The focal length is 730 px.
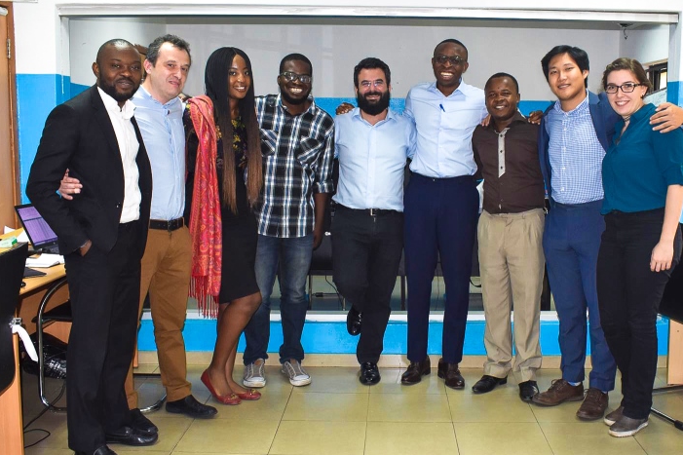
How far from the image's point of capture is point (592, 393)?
355 cm

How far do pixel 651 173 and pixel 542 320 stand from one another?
5.57ft

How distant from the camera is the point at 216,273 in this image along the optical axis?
3.52 meters

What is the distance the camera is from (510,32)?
762 centimetres

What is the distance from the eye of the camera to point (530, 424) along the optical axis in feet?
11.3

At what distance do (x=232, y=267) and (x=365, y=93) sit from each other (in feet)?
3.67

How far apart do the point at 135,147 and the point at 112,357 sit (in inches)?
35.1

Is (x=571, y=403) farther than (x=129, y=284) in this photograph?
Yes

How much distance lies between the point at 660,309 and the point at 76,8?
12.3 feet

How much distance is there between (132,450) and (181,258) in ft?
2.83

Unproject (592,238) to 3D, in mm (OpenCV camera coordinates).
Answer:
(1208, 52, 3409)

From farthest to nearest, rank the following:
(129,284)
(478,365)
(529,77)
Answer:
(529,77) > (478,365) > (129,284)

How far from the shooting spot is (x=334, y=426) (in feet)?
11.5

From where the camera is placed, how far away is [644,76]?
10.0 feet

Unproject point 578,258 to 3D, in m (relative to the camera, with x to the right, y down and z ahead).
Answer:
(1.17, 0.15, 3.51)

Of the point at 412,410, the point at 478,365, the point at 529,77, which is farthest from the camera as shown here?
the point at 529,77

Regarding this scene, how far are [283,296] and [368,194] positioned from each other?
77 cm

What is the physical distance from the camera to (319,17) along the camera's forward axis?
4.38 meters

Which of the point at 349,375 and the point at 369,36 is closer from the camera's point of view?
the point at 349,375

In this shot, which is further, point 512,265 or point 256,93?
point 256,93

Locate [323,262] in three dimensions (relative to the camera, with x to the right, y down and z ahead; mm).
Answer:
(-121, 250, 5226)

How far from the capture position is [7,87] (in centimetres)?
444

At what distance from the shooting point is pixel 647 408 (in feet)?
10.8
